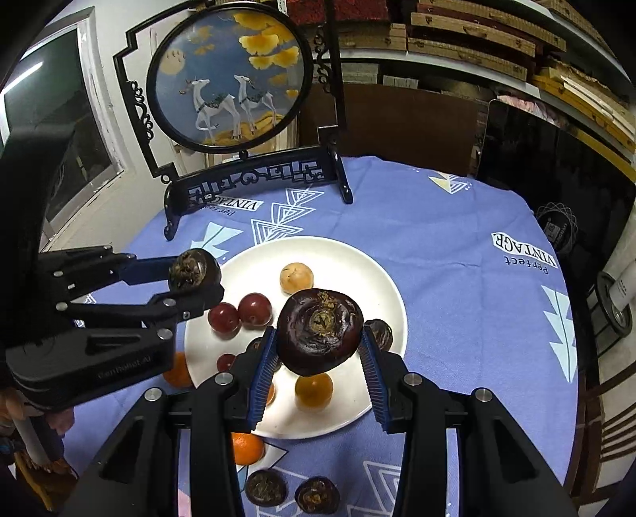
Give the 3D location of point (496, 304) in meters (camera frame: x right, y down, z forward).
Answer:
(0.242, 0.047, 0.269)

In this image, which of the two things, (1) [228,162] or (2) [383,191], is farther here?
(2) [383,191]

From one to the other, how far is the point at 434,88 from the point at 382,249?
96.3 centimetres

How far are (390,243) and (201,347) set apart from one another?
30.5 centimetres

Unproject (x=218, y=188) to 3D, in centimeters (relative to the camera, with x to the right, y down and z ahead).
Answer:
(-21.3, -17.2, 46.4)

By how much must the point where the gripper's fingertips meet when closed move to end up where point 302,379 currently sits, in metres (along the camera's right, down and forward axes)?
(-0.017, 0.065, 0.083)

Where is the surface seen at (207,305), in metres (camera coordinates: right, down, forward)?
(-0.073, 0.023, 0.148)

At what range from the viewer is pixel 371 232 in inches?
15.37

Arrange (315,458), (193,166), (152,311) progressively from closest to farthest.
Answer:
(152,311) < (315,458) < (193,166)

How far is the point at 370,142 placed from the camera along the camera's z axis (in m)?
1.003

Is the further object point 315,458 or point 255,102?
point 255,102

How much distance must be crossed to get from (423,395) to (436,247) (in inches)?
13.11

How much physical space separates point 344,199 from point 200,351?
14.08 inches

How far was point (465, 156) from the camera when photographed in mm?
858

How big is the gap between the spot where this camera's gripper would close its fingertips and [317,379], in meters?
0.102

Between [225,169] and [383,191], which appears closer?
[225,169]

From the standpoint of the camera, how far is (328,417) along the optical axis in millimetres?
204

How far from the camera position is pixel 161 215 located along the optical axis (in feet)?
1.644

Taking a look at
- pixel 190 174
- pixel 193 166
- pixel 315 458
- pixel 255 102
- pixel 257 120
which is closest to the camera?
pixel 315 458

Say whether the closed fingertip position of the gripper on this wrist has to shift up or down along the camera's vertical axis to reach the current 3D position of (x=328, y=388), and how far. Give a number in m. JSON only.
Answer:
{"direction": "down", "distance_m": 0.073}

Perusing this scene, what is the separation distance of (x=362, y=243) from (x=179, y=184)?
0.390 m

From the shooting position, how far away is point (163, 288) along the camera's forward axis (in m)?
0.353

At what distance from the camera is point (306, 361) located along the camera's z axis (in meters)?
0.107

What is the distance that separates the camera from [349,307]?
0.117 m

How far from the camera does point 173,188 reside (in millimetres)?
429

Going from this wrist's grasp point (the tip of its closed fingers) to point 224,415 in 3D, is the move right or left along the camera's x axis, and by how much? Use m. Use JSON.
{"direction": "left", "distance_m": 0.030}

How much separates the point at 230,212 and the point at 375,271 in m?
0.328
